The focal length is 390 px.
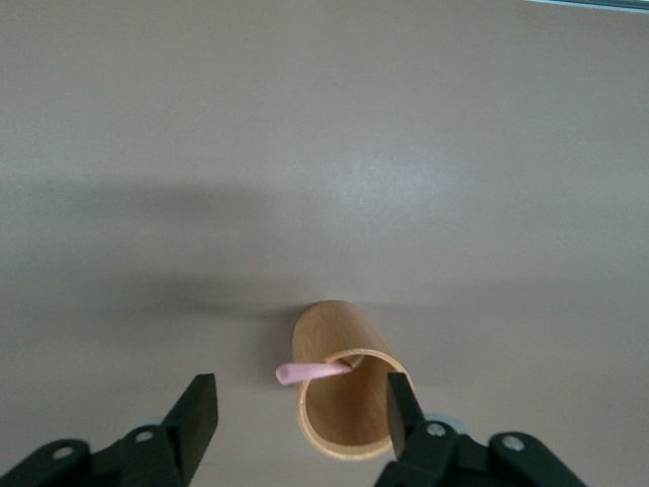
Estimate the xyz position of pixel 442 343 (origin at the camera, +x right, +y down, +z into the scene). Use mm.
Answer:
(120, 102, 406)

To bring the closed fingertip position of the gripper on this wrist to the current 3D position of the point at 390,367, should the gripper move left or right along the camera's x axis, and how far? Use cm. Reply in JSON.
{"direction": "right", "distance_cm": 5.8}

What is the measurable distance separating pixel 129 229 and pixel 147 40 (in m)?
0.167

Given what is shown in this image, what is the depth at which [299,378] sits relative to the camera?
26.9 cm

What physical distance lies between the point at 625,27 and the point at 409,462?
0.473 meters

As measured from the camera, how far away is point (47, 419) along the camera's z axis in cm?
37.4

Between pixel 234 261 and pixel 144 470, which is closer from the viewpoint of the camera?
pixel 144 470

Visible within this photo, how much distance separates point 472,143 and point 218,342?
313 millimetres

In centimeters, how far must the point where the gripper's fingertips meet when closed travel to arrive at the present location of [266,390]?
25.0

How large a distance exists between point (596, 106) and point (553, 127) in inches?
1.95

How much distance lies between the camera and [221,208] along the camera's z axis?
0.363 m

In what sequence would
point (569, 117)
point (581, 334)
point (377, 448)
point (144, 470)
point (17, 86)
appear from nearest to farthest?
point (144, 470)
point (377, 448)
point (17, 86)
point (569, 117)
point (581, 334)

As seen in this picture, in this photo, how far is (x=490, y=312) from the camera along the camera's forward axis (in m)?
0.407

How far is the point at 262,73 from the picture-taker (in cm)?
35.0

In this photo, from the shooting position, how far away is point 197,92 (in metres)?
0.347

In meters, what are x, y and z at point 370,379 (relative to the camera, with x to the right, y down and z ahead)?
(0.036, 0.113, 0.329)

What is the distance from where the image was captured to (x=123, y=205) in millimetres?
354

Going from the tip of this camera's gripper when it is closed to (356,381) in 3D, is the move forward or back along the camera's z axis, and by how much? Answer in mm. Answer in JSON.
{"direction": "forward", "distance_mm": 180}

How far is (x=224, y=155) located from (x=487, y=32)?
0.271 m

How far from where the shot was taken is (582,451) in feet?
1.452

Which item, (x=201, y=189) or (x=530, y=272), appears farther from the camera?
(x=530, y=272)

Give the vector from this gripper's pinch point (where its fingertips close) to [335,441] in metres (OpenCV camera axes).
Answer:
(0.017, 0.086, 0.125)

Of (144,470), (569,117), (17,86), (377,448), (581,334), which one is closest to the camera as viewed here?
(144,470)

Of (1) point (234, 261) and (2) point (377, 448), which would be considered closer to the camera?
(2) point (377, 448)

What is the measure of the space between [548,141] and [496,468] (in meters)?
0.374

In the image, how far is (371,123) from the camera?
367mm

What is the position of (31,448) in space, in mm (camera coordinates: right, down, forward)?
(-285, 197, 377)
